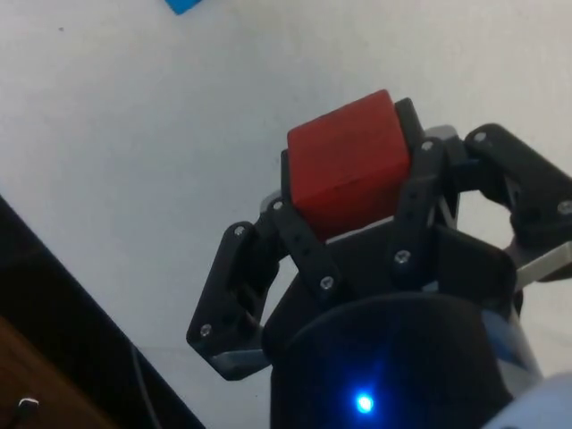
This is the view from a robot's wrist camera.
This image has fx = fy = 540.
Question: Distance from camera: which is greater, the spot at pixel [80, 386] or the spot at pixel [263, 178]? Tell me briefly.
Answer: Farther: the spot at pixel [80, 386]

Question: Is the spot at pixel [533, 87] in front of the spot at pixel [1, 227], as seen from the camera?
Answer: Yes

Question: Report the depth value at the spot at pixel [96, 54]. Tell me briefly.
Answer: About 0.442 m.

